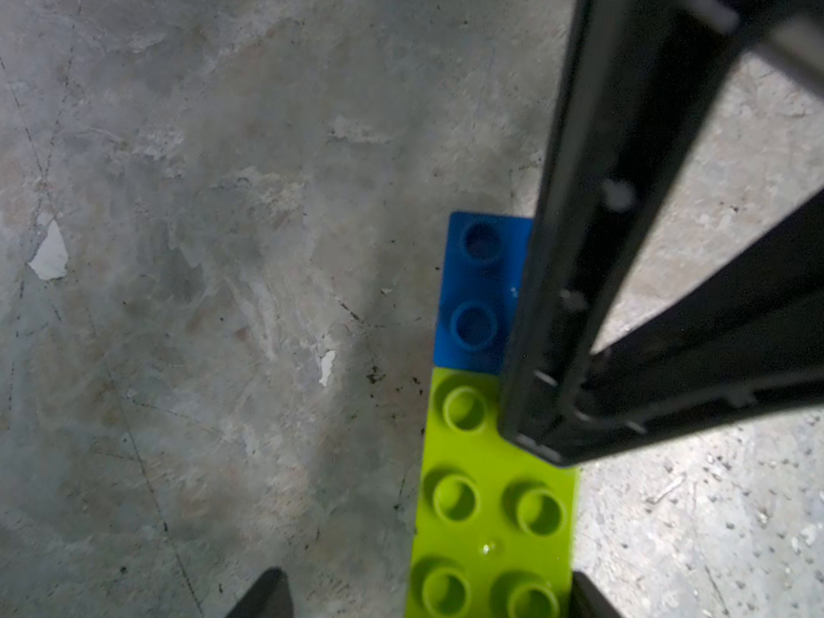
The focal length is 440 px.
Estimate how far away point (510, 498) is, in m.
0.086
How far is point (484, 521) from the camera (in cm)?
8.6
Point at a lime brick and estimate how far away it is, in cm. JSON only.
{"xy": [488, 578], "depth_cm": 8.4}
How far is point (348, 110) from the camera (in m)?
0.163
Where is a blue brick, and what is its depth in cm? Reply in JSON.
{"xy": [484, 257], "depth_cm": 9.6}
